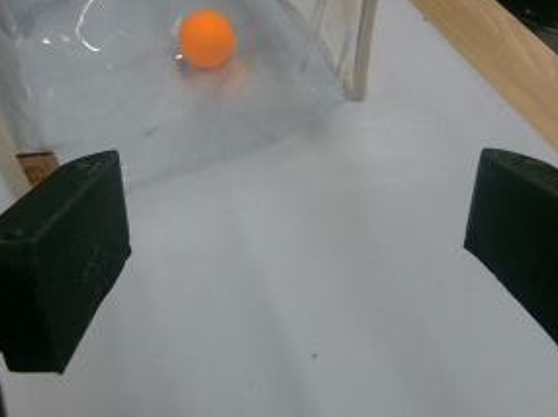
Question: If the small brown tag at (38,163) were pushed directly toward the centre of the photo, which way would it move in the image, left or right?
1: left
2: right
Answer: 2

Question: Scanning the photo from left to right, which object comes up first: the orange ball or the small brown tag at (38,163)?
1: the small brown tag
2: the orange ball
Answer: 1

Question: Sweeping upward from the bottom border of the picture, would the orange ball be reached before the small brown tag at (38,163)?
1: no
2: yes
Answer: 1

